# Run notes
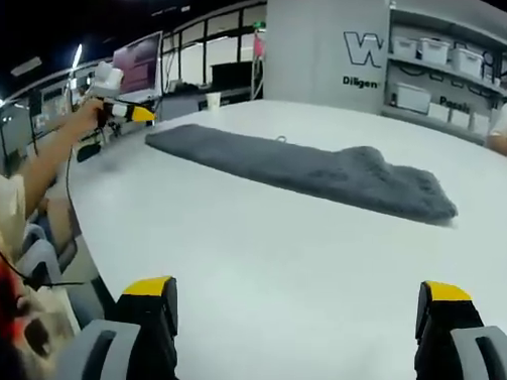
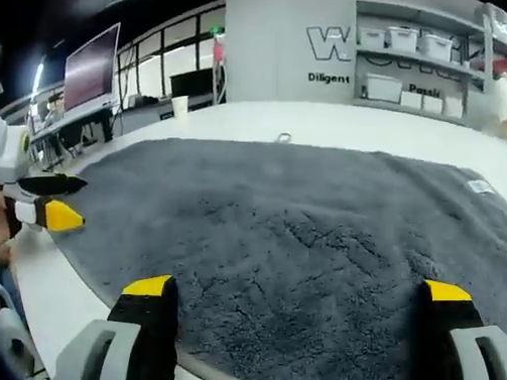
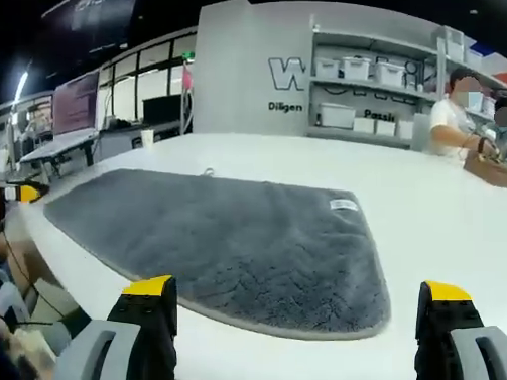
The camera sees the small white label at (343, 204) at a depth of 37cm.
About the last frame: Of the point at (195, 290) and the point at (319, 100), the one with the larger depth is the point at (319, 100).
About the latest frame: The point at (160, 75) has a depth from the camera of 356cm.
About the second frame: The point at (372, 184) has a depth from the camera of 21cm.
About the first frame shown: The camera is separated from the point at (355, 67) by 214cm.
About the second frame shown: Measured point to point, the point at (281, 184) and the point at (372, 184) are 10cm apart.
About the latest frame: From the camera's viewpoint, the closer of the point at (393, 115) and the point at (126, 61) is the point at (393, 115).
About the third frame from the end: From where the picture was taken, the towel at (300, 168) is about 35cm away.
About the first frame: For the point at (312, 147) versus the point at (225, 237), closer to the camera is the point at (225, 237).
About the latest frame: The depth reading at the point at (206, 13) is 234cm.
